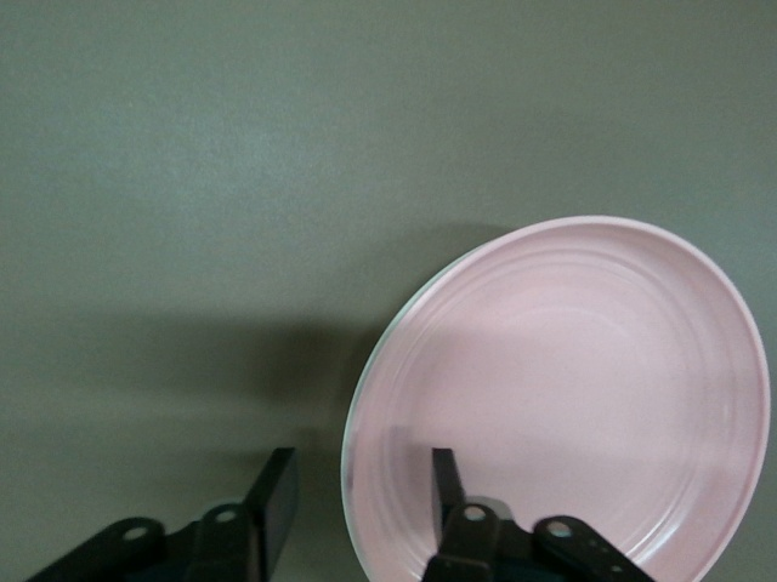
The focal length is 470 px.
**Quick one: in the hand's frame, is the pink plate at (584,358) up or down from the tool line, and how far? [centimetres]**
up by 2.8

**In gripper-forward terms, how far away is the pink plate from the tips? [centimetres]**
5.9

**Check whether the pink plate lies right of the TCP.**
yes

